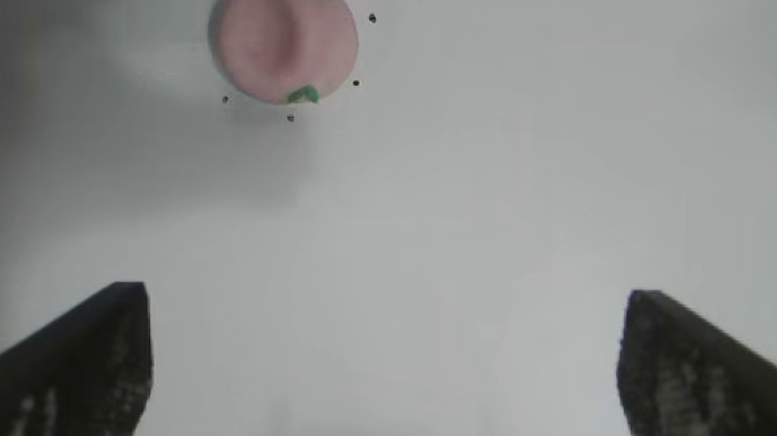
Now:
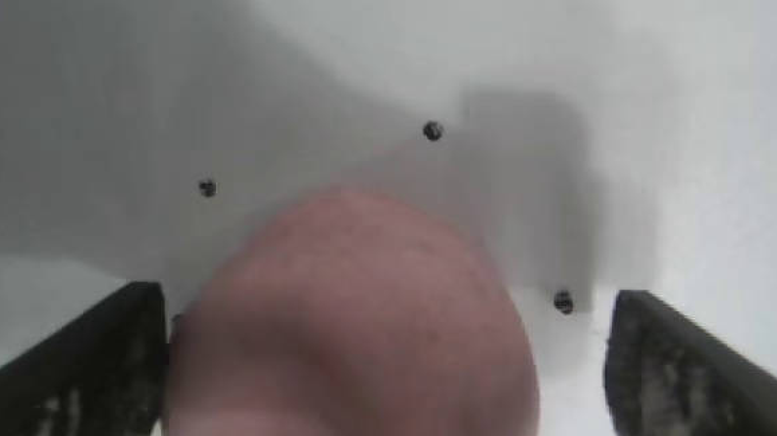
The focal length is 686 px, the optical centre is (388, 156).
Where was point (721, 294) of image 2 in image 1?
[501, 41]
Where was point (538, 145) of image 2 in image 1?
out of view
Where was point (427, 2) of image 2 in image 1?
out of view
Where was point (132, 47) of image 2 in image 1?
out of view
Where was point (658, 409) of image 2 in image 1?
on the gripper
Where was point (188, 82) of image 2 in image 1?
out of view
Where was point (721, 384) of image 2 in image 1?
on the gripper
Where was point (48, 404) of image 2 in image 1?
on the gripper
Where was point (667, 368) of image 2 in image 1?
on the gripper
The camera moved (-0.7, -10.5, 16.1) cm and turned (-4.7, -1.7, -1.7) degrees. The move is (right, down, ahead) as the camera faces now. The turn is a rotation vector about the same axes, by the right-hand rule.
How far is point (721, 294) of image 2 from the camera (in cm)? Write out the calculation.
In image 1: (501, 41)
Lens distortion: small
With the camera's turn undone = (501, 41) rotated by (4.7, 1.7, 1.7) degrees = (528, -15)
Parallax in y = -15 - 294 = -309 px
Pixels from centre = -15 - 156 = -171 px
Depth = (focal length · move down - pixels from centre · move ahead) / parallax = (686 · (-10.5) - (-171) · 16.1) / (-309) = (-7203 - (-2753.1)) / (-309) = -4449.9 / (-309) = 14.4 cm
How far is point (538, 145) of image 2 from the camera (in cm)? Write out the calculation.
In image 1: out of view, so can't triangulate
Depth ≈ 14.2 cm
